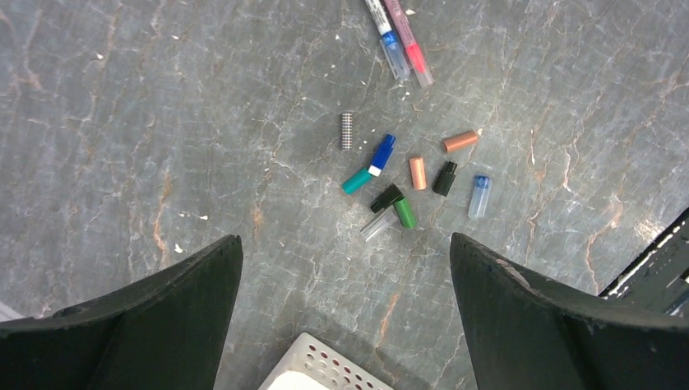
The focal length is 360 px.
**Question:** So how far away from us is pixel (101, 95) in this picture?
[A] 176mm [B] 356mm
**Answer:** B

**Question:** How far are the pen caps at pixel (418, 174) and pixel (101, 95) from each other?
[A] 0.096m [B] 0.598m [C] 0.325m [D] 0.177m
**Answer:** C

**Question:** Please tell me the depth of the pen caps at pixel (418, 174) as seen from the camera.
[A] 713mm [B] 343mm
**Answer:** B

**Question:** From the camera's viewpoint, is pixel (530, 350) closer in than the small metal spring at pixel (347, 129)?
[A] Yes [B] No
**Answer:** A

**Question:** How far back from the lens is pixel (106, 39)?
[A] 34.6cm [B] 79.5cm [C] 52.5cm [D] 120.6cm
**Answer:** A

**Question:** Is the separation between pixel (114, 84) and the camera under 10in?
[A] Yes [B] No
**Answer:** B

